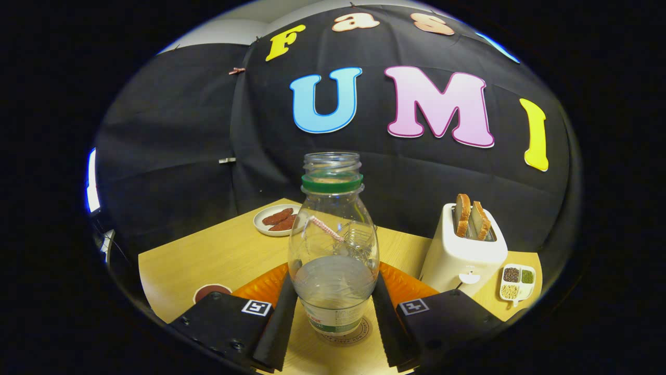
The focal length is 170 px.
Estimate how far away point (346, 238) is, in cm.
8.9
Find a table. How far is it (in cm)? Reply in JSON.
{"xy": [208, 255], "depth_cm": 35.4}
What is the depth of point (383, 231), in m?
0.52
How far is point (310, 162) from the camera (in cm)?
8.8
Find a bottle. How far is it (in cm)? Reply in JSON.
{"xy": [333, 250], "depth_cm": 8.8}
